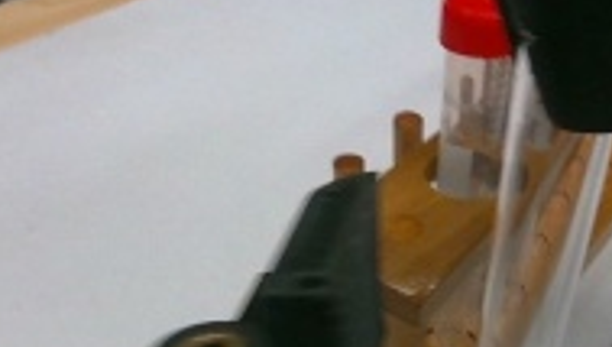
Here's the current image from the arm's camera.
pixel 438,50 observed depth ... 16.5 in
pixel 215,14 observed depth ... 18.3 in
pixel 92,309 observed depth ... 10.7 in
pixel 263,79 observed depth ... 15.7 in
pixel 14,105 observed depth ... 15.3 in
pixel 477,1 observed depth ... 6.4 in
